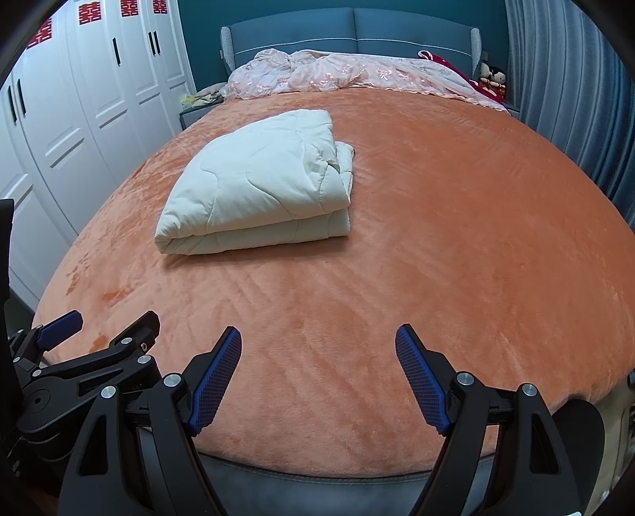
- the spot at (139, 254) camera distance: 329 mm
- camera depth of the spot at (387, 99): 863 mm
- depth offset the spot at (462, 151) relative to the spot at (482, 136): -99 mm
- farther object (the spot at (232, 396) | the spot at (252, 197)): the spot at (252, 197)
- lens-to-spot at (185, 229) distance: 267 mm
